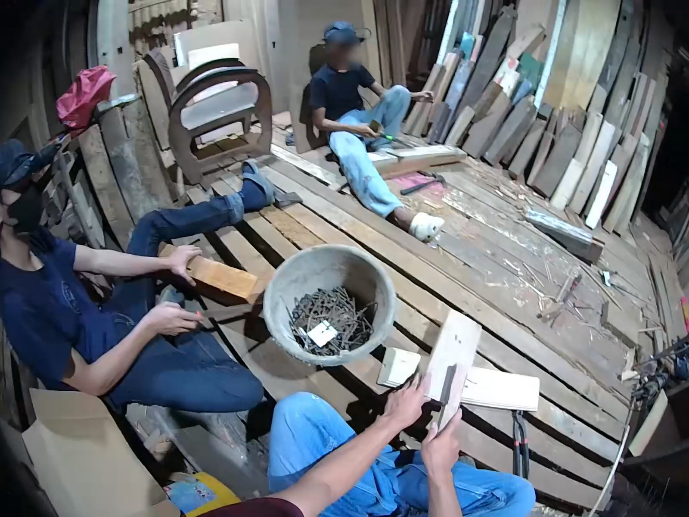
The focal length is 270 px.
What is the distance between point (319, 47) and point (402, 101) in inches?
21.38

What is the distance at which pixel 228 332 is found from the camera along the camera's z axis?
0.732 m

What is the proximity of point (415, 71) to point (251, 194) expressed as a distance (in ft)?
7.377

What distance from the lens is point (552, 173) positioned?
1.285 metres

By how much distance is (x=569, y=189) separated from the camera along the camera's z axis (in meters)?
1.202

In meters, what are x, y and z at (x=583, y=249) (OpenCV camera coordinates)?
(1.206, -0.042, 0.939)

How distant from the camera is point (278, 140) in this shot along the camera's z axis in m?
1.539

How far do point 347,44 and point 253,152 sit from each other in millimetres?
761

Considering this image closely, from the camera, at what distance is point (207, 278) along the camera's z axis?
71.4 cm

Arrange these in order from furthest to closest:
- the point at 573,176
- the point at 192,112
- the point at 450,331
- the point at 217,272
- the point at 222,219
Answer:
1. the point at 573,176
2. the point at 192,112
3. the point at 222,219
4. the point at 217,272
5. the point at 450,331

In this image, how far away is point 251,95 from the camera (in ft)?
3.997

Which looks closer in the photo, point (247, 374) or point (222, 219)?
point (247, 374)

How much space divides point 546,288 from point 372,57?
5.870 ft

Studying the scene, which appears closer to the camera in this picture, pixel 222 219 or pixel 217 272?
pixel 217 272

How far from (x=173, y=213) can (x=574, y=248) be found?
1814 mm

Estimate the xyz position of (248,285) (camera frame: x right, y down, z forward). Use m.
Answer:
(-0.269, 0.075, 0.703)

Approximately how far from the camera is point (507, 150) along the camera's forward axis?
141.0cm

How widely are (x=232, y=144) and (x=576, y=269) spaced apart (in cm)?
217.0

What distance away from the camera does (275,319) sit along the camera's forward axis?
1.803 feet

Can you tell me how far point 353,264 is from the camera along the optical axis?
650 millimetres

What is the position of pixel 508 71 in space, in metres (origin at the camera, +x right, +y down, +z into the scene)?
(1.098, -1.310, 1.224)

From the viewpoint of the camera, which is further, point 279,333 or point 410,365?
point 410,365

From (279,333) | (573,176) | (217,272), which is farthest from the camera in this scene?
(573,176)
